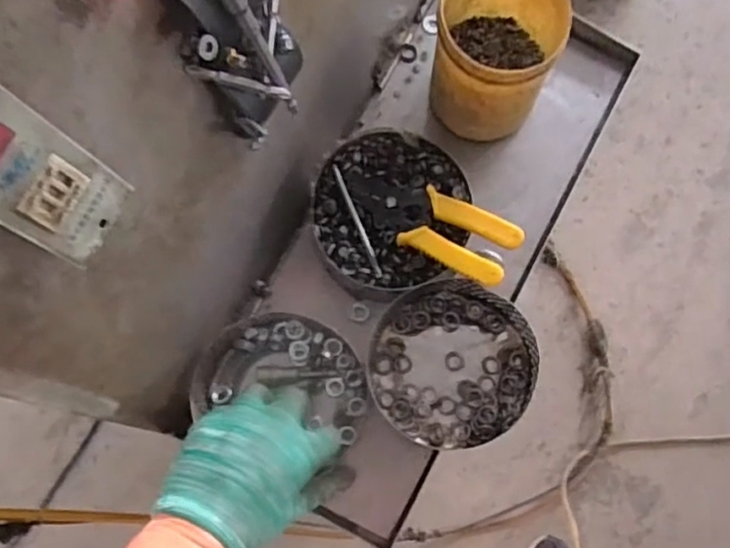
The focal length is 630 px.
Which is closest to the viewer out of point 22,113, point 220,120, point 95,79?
point 22,113

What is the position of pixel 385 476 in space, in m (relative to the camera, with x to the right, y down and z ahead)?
(0.019, 0.174, 0.520)

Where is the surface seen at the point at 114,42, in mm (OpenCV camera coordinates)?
(-124, -113, 353)

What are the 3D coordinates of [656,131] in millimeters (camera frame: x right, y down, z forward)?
(619, -291, 1347)

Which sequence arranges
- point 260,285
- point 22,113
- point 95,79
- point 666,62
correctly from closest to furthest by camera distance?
1. point 22,113
2. point 95,79
3. point 260,285
4. point 666,62

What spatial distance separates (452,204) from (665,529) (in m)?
1.019

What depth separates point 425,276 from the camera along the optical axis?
52.4 centimetres

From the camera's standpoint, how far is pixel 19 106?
12.14 inches

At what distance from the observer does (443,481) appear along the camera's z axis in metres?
1.155

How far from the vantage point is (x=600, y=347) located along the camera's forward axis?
4.114 feet

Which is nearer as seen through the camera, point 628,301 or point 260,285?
point 260,285

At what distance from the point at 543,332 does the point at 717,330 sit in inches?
15.55

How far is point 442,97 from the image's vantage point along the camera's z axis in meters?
0.568

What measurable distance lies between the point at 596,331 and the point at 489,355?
0.822 metres

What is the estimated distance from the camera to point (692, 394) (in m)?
1.243

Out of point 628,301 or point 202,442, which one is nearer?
point 202,442

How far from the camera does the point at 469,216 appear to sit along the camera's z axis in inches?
20.38

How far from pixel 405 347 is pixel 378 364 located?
0.027 m

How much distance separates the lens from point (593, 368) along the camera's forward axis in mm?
1251

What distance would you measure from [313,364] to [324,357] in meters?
0.011

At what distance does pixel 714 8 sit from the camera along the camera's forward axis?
57.67 inches

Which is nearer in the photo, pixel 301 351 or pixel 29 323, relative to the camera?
pixel 29 323

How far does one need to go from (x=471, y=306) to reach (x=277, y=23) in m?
0.260
